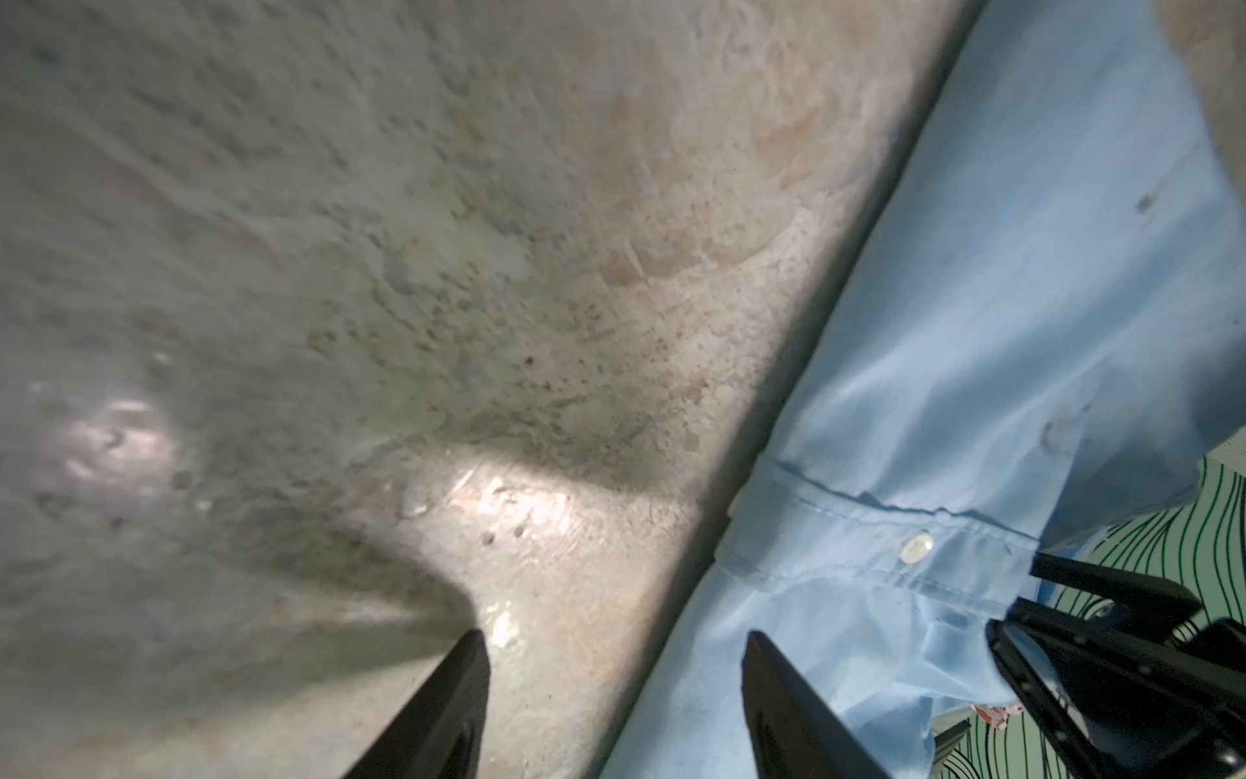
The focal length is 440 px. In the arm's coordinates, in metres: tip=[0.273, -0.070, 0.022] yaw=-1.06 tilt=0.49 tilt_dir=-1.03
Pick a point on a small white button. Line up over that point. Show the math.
Small white button: pixel (919, 544)
Going straight down, the gripper lands at: (576, 587)
Gap right in the image ≈ 0.103 m
Gap up in the image ≈ -0.008 m (as if seen from straight overhead; perspective puts the point's pixel above the landing spot)
Image right, in the arm's axes = (cos(yaw), sin(yaw)) = (cos(-1.06), sin(-1.06)) = (0.489, -0.872)
Image up, in the arm's axes = (-sin(yaw), cos(yaw)) = (0.872, 0.489)
Move = gap right * image right + gap up * image up = 0.103 * (0.489, -0.872) + (-0.008) * (0.872, 0.489) = (0.043, -0.094) m
Goal = tip + move = (0.273, -0.070) + (0.043, -0.094) = (0.316, -0.164) m
Distance to move = sqrt(0.043^2 + (-0.094)^2) = 0.103 m
Lined up before moving (within 0.02 m)? 0.103 >= 0.02, so no
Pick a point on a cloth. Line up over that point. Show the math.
Cloth: pixel (1019, 393)
Going straight down, the gripper lands at: (576, 587)
Gap right in the image ≈ 0.120 m
Gap up in the image ≈ 0.037 m
Image right, in the arm's axes = (cos(yaw), sin(yaw)) = (cos(-1.06), sin(-1.06)) = (0.489, -0.872)
Image up, in the arm's axes = (-sin(yaw), cos(yaw)) = (0.872, 0.489)
Move = gap right * image right + gap up * image up = 0.120 * (0.489, -0.872) + 0.037 * (0.872, 0.489) = (0.091, -0.087) m
Goal = tip + move = (0.273, -0.070) + (0.091, -0.087) = (0.364, -0.157) m
Distance to move = sqrt(0.091^2 + (-0.087)^2) = 0.126 m
Lined up before moving (within 0.02 m)? 0.126 >= 0.02, so no
